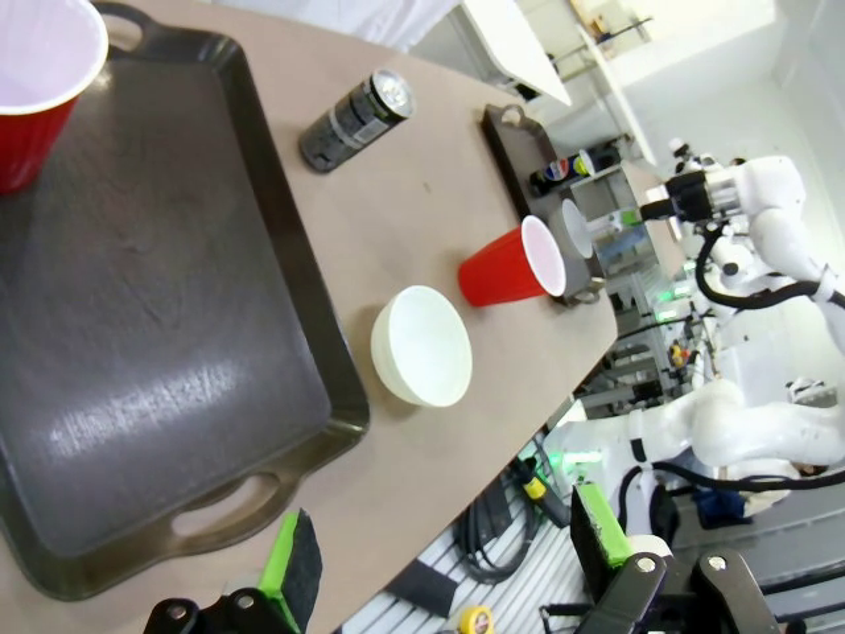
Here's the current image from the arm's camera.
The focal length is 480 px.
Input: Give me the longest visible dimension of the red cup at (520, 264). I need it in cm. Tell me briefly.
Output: Maybe 12.8 cm.
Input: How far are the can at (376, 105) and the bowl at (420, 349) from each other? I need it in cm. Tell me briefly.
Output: Around 21.7 cm.
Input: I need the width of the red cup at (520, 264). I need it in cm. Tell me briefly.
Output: Probably around 7.8 cm.
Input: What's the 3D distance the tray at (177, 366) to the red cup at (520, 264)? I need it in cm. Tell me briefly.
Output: About 36.7 cm, straight-line.
